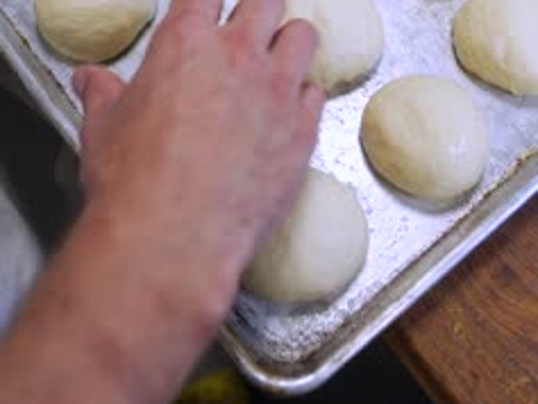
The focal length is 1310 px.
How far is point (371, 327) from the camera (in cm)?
69.5
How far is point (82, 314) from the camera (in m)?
0.545
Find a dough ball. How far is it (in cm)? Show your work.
Pixel: (312, 246)
Endpoints: (273, 300), (352, 189)
Size in pixels = sqrt((352 - 273)^2 + (300 - 189)^2) = 136 px
True size ≈ 7.5 cm
Depth = focal length * true size / size in pixels = 1310 * 7.5 / 136 = 72.2 cm
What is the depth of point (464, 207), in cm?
76.1
